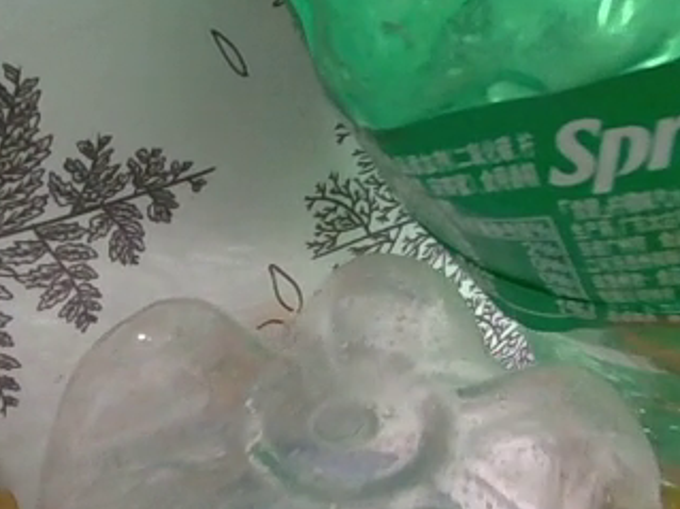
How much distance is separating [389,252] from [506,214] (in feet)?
0.182

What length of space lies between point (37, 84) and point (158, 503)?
40 mm

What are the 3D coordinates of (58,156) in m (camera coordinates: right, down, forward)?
(-0.028, -0.010, 0.081)

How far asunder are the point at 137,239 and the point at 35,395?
0.020 metres

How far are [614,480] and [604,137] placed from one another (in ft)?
0.119

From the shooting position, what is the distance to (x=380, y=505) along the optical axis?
0.238 ft

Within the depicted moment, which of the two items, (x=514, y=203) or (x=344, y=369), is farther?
(x=344, y=369)

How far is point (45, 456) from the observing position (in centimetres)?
9.5

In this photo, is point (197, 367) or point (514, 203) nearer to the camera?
point (514, 203)

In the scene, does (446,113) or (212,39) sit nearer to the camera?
(446,113)

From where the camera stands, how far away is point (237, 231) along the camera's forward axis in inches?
3.92

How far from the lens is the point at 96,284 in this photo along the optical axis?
90mm

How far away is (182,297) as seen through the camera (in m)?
0.098

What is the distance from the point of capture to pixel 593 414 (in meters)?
0.081

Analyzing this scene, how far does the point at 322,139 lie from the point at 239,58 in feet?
0.056

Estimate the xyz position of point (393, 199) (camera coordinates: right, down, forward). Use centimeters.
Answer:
(0.7, -0.8, 11.5)

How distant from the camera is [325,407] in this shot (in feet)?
0.257

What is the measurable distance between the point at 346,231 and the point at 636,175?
0.057 metres

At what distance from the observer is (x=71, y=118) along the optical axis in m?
0.080

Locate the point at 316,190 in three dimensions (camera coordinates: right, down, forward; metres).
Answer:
(-0.003, -0.008, 0.105)

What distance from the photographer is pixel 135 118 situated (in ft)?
0.276
